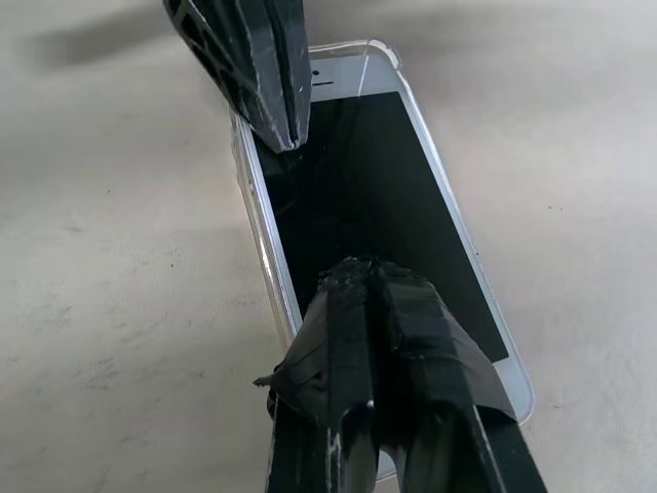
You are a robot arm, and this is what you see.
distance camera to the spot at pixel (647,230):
127 mm
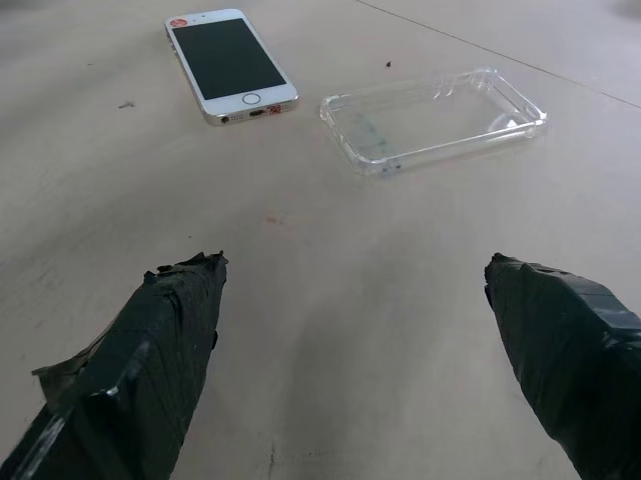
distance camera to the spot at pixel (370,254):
167 mm
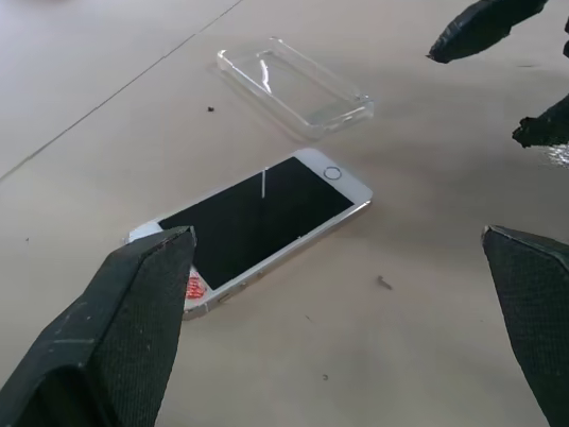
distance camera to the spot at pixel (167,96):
290 mm
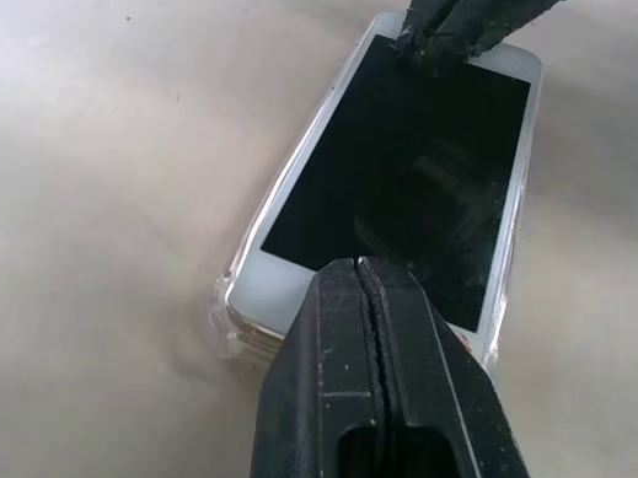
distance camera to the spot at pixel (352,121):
137 mm
